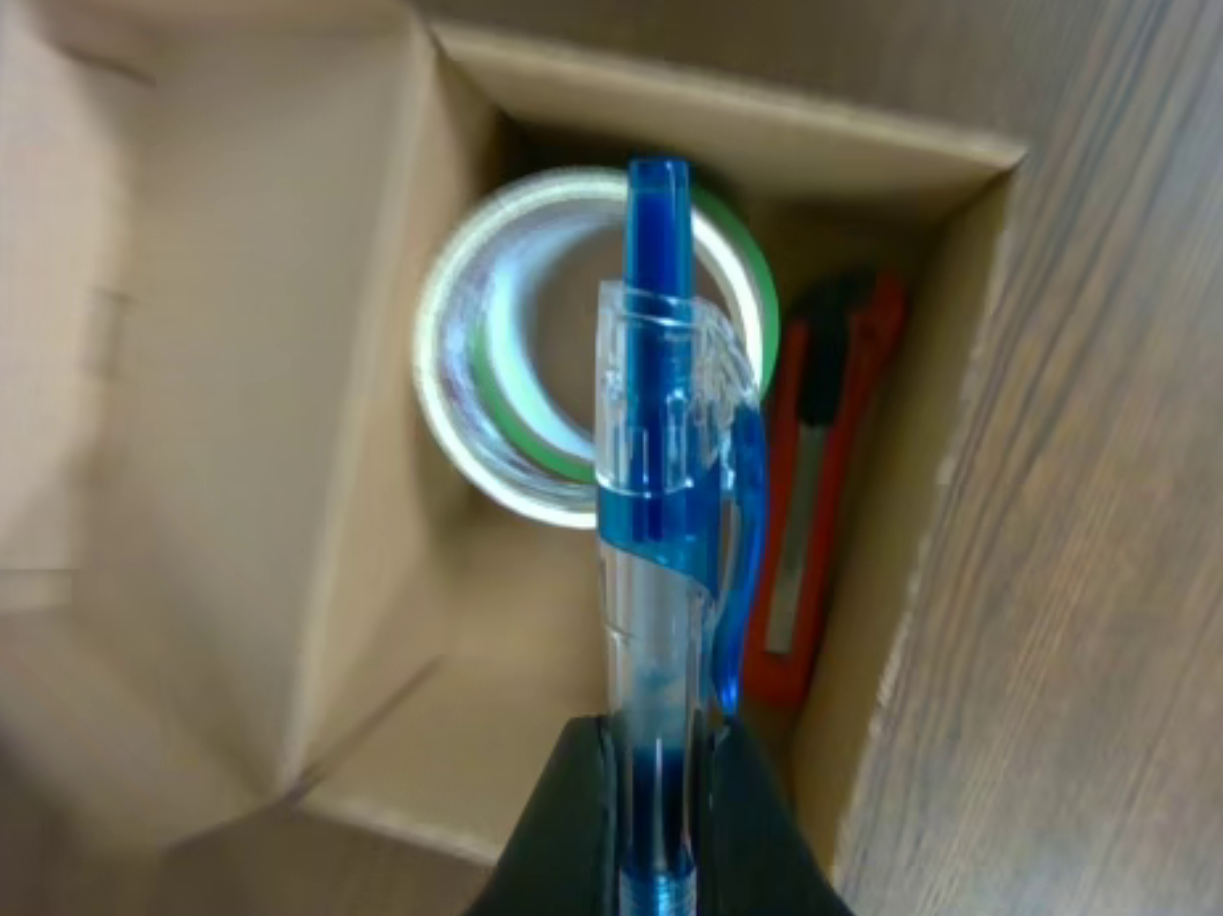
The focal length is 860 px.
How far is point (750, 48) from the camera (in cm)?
27.4
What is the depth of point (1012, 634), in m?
0.290
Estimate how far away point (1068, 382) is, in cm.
27.8
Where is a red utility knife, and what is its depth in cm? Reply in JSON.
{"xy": [851, 311], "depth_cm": 27.5}
